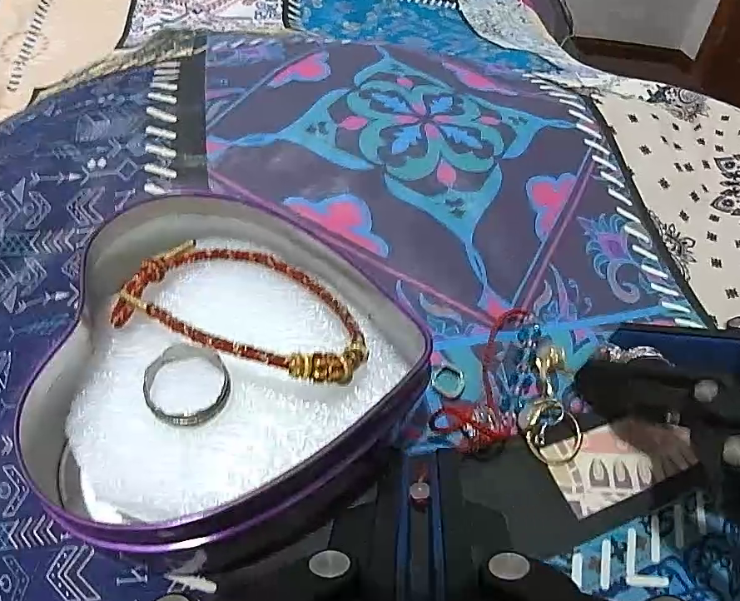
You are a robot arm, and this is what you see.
Give a pixel on the purple heart-shaped tin, and its distance along the optical axis in inches.
=> 221,533, 3.6 inches
At which pixel can you see a patchwork bedspread, and how far away, in inches?
=> 404,151, 8.0 inches
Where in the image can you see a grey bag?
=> grey bag not found
